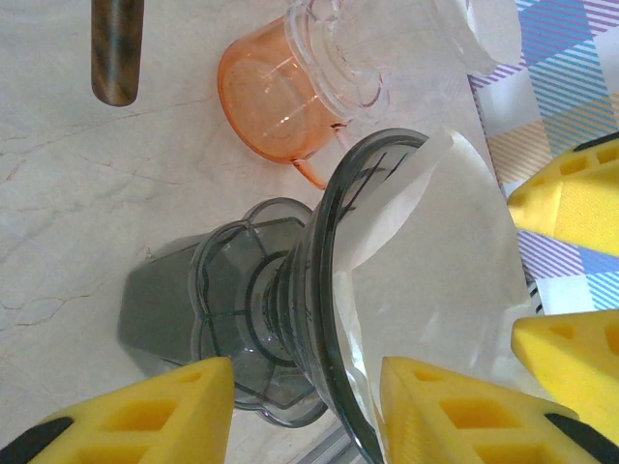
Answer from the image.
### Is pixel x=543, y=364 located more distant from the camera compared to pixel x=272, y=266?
No

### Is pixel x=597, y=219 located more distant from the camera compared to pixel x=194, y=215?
No

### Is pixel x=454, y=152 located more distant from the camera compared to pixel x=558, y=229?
No

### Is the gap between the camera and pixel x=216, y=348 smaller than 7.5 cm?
No

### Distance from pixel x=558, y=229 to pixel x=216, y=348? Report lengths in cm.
15.1 cm

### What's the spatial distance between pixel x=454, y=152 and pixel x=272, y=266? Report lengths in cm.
8.3 cm

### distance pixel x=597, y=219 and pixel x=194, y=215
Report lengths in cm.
21.7 cm

